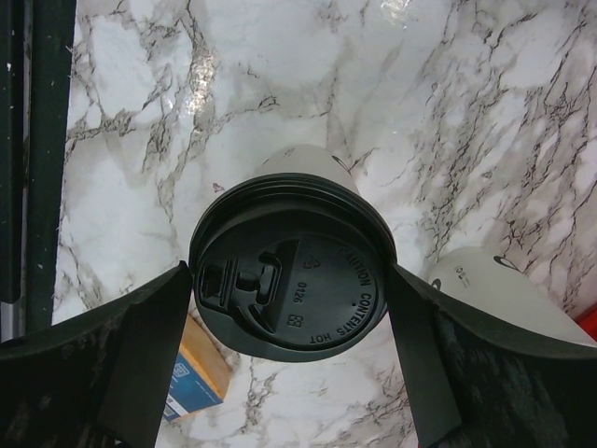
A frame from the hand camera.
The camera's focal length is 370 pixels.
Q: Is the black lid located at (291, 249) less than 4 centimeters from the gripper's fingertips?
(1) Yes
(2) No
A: 1
